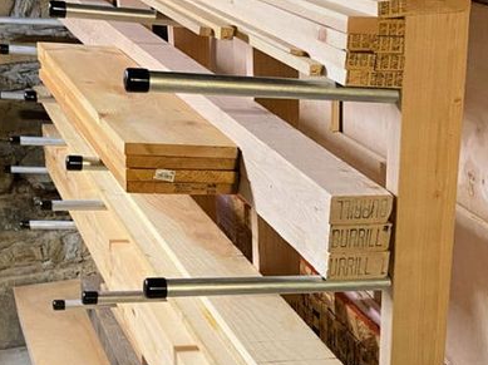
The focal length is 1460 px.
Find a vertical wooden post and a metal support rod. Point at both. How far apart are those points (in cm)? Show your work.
Vertical wooden post: pixel (413, 344), depth ≈ 211.1 cm
Metal support rod: pixel (250, 85), depth ≈ 193.4 cm
Offset across the image ≈ 40.7 cm
Depth offset = 211.1 - 193.4 = 17.7 cm
Total distance = √(offset across the image² + depth offset²) = √(40.7² + 17.7²) = 44.4 cm
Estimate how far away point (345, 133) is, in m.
2.807
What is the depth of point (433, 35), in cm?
194.4
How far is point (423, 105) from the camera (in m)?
1.970
